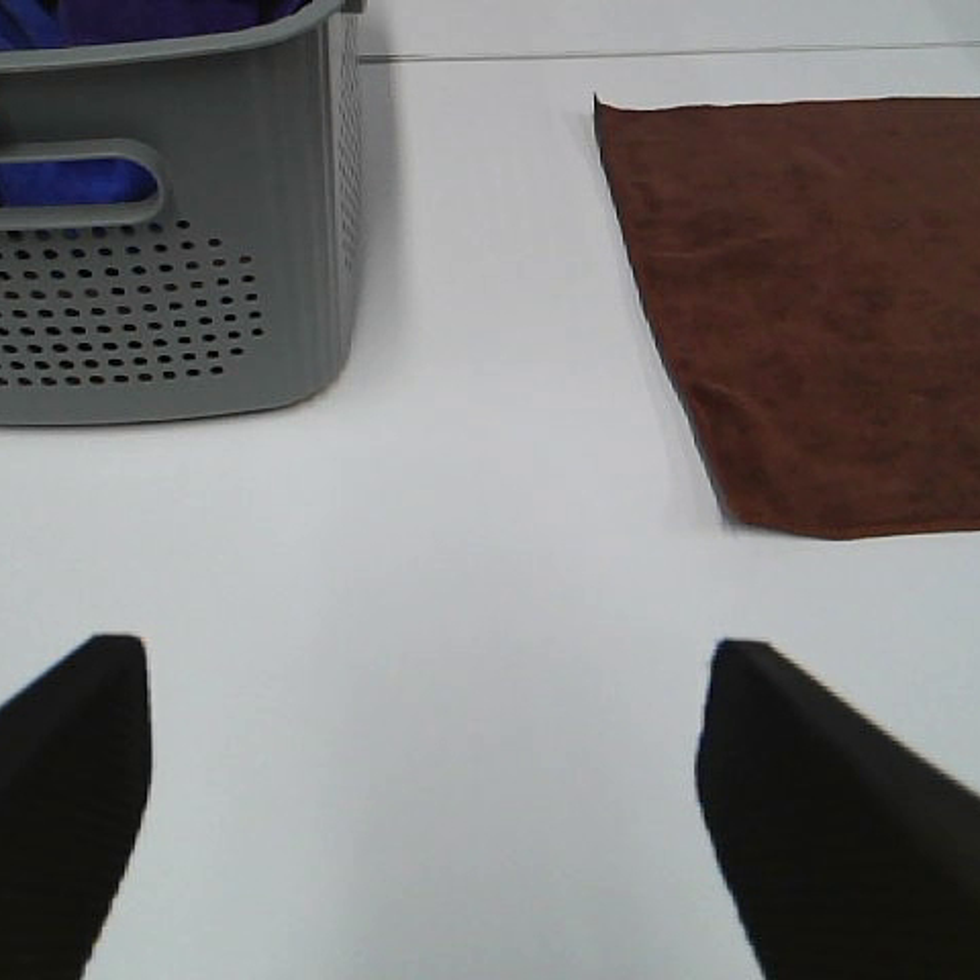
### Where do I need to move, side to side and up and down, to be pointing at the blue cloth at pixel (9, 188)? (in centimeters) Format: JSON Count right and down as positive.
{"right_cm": -15.8, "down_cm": -2.6}

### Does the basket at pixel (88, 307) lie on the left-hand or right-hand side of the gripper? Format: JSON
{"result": "left"}

